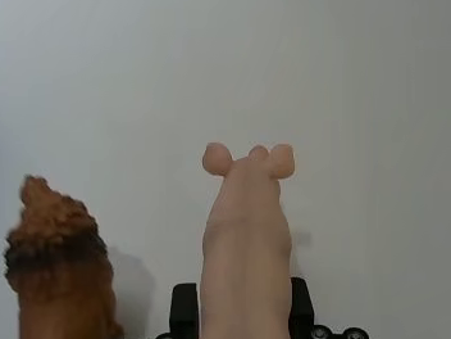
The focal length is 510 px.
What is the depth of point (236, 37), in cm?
29.7
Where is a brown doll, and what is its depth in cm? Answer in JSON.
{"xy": [60, 272], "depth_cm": 15.5}
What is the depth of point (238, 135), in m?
0.260
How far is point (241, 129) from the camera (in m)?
0.262
